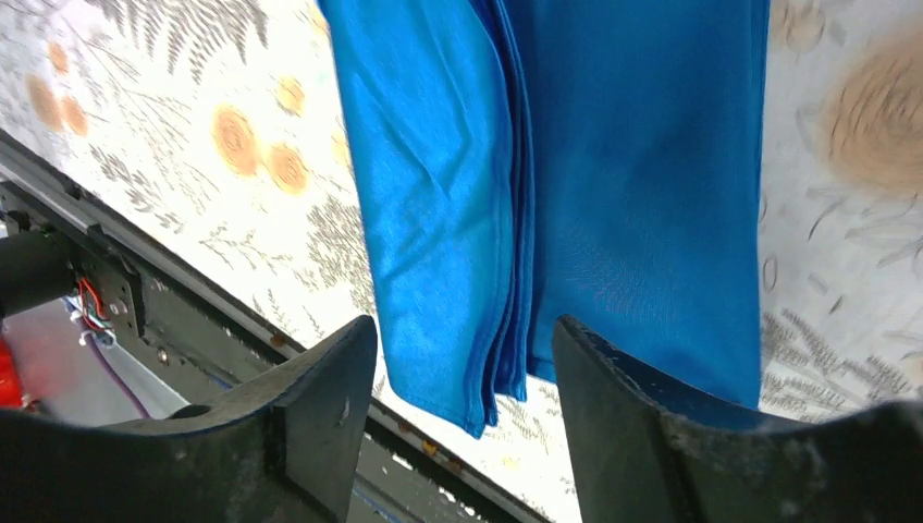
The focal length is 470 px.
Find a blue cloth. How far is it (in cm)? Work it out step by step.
Pixel: (555, 119)
Edge pixels: (362, 218), (757, 218)
Apparent span = 757 - 362 = 395 px
Real span ~ 15.4 cm
Depth = focal length * real span / apparent span = 470 * 15.4 / 395 = 18.3 cm
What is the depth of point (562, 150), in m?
0.17
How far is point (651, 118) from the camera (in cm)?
15.1
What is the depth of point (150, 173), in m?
0.32
